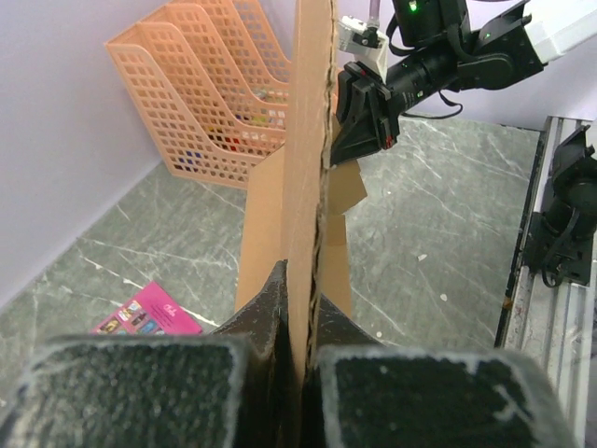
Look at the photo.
[request] What's the range from the camera to the surface at (68,261)?
[reply] approx. 25.6 in
[request] Depth reading at the surface at (562,384)?
[reply] approx. 16.3 in
[request] Estimate the true distance between the surface at (535,184) and the surface at (458,105).
[reply] approx. 10.0 in
[request] Which is the more distant of the surface at (492,279) and the surface at (146,115)?
[reply] the surface at (146,115)
[request] How far does the surface at (535,184) lie from the point of view of this shot?
[reply] approx. 24.1 in
[request] Report the point-to-point distance between the surface at (492,279) and the surface at (146,115).
[reply] approx. 24.7 in
[request] What is the distance between the camera and the surface at (334,259)?
[reply] approx. 20.6 in
